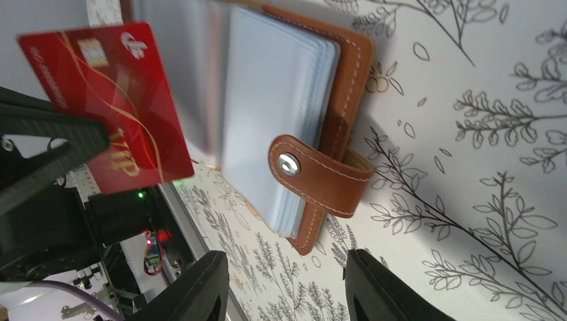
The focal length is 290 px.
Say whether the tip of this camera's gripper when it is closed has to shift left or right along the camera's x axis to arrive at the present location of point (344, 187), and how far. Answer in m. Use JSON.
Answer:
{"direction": "right", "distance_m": 0.019}

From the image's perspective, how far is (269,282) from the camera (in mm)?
195

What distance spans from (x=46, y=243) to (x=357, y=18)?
320 mm

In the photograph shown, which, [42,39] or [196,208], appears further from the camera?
[196,208]

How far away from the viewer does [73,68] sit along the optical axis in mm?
127

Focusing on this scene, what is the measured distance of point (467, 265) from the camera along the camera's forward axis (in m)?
0.089

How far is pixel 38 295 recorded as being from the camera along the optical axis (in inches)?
120.32

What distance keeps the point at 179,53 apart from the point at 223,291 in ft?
0.396

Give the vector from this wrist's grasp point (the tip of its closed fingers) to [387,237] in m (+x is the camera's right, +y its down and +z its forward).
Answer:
(0.038, -0.005, 0.015)

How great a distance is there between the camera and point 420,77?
8.5cm

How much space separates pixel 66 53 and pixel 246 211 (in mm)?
127

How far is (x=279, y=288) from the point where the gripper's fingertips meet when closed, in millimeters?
103

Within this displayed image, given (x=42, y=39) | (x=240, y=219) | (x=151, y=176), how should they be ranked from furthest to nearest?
(x=240, y=219) > (x=151, y=176) > (x=42, y=39)

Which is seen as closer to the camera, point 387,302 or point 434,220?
point 387,302

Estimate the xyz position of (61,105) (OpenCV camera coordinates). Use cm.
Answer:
(-10.6, -2.7, 13.5)

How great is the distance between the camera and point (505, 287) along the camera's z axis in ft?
0.272

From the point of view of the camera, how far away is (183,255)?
0.308m

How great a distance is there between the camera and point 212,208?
237mm

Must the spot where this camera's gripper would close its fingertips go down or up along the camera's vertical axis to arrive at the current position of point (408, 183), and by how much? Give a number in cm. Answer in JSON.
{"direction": "up", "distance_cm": 2.7}

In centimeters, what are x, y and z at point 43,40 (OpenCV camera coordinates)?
(-10.1, -5.2, 12.0)

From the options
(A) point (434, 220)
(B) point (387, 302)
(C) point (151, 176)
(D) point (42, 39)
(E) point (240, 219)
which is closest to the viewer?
(B) point (387, 302)

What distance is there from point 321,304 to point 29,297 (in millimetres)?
4154

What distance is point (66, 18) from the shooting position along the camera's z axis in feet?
1.395

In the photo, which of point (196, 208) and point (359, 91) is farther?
point (196, 208)

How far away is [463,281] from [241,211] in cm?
13.9

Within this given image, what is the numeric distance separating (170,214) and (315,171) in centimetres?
26.0

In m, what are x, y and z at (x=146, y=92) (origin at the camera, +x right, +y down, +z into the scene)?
(-0.068, -0.034, 0.140)
